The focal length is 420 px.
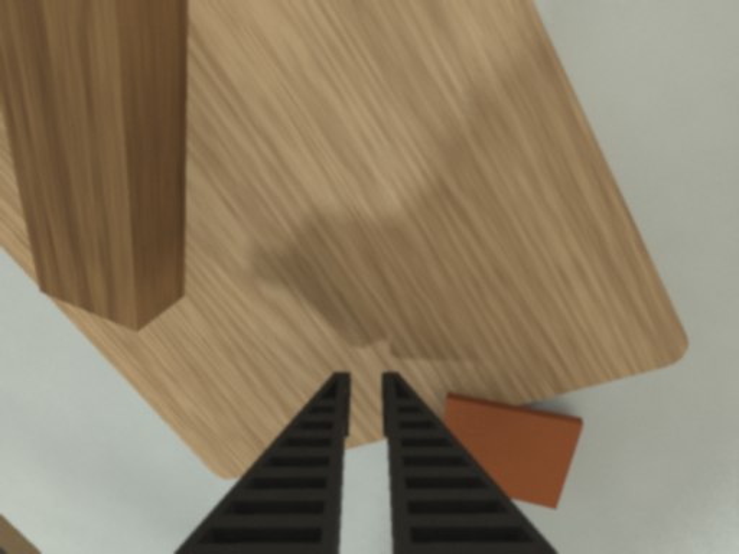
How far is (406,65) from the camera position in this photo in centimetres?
11.1

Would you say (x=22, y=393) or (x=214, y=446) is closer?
(x=214, y=446)

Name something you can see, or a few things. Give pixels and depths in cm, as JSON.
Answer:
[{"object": "block", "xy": [100, 149], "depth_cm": 11.9}, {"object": "tile", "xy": [517, 445], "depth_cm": 15.6}]

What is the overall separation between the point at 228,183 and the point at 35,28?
6.1 centimetres

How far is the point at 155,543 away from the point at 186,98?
31.1cm

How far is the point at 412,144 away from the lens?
12.0 cm

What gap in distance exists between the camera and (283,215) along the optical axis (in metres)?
0.143

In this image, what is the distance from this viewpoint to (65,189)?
12.9cm

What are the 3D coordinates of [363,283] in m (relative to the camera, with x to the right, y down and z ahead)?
(-0.002, 0.002, 0.147)

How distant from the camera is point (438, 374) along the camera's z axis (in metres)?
0.156

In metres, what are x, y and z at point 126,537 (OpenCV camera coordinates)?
(-0.178, 0.191, 0.308)

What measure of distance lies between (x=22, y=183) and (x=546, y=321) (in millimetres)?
171

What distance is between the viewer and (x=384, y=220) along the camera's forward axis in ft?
0.438

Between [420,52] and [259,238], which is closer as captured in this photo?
[420,52]

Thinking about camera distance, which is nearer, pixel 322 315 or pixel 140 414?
pixel 322 315

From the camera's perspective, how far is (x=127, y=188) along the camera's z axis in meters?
0.122

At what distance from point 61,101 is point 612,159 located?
0.488 ft

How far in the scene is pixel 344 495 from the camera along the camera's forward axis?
8.30 inches
